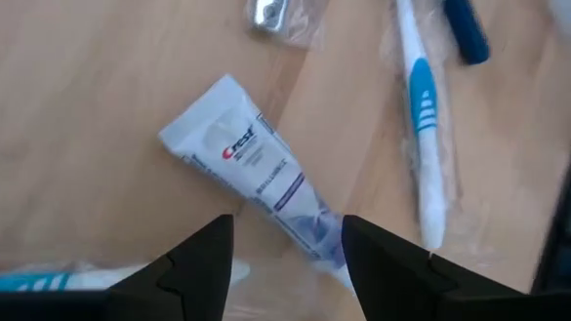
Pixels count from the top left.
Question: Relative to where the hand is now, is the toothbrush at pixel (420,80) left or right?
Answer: Right for the toothbrush at pixel (420,80).

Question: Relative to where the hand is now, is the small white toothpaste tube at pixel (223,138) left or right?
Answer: Left for the small white toothpaste tube at pixel (223,138).

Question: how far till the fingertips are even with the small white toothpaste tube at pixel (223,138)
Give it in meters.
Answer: 0.012 m ahead.

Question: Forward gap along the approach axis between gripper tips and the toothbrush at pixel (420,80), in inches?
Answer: About 2.1 in.

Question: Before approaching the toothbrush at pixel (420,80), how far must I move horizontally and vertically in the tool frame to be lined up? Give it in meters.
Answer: The sideways and vertical offset from the gripper's axis to the toothbrush at pixel (420,80) is 0.063 m right and 0.048 m up.

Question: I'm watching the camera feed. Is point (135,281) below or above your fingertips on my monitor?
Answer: In the image, point (135,281) is below the fingertips.

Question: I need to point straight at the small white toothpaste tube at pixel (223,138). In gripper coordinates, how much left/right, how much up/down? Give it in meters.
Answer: To line the gripper up with the small white toothpaste tube at pixel (223,138) in its own frame, it should move 0.023 m left and 0.030 m up.

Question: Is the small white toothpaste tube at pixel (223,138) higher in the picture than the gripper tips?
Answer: Yes.

